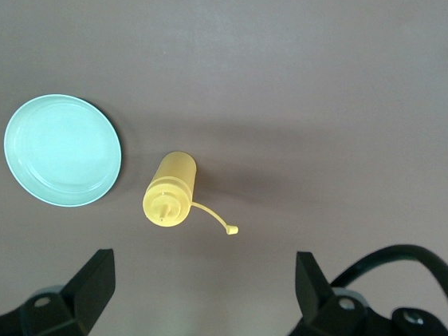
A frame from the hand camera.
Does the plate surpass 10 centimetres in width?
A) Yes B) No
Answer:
A) Yes
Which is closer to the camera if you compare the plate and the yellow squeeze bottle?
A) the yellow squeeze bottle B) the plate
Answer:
A) the yellow squeeze bottle
